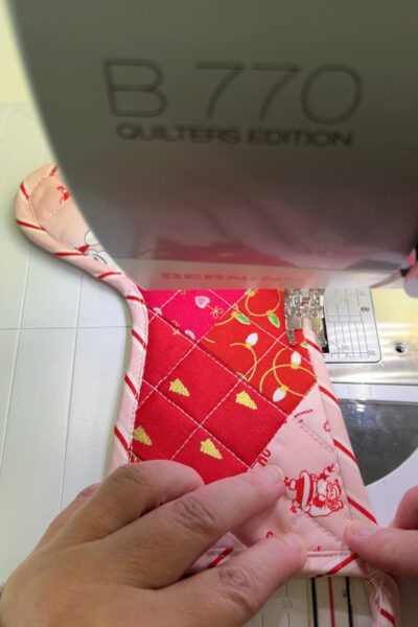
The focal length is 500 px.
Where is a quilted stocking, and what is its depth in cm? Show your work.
Location: (226, 398)
Edges: (28, 179), (398, 624)
Apparent span = sqrt((398 - 28)^2 + (624 - 179)^2) = 579 px
Real span: about 21.0 cm
Distance from the camera = focal length * real span / apparent span = 500 * 21.0 / 579 = 18.1 cm
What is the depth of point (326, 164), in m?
0.095
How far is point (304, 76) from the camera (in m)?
0.086
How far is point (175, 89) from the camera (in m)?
0.087
